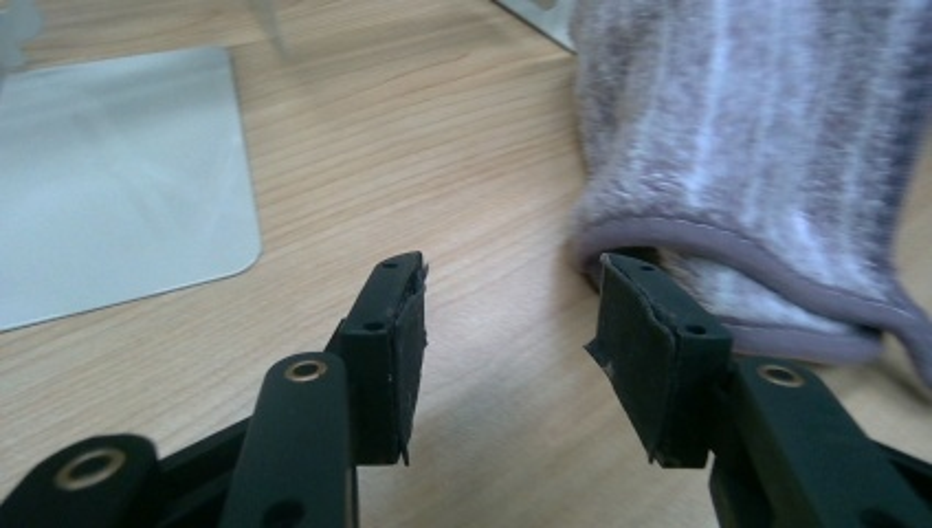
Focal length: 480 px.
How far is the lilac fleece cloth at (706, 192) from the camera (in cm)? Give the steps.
Real size ≈ 8.2 cm
Opposite edges: (585, 192), (902, 192)
Size in the image = 902 - 585 = 317 px
Distance from the camera = focal length · real size / size in the image = 480 · 8.2 / 317 = 12.4 cm
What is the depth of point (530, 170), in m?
0.182
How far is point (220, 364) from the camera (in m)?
0.125
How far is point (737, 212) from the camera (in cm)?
12.7
